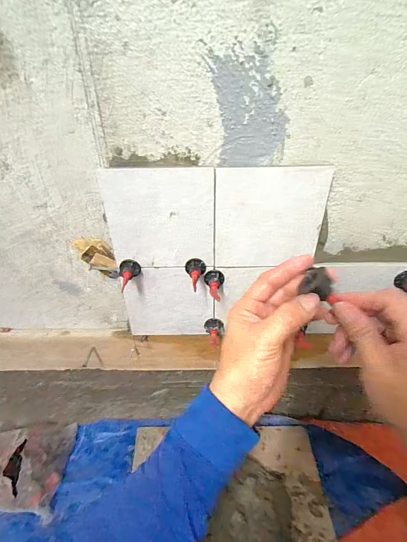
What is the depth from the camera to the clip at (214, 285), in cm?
43.8
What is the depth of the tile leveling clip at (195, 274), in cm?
42.2
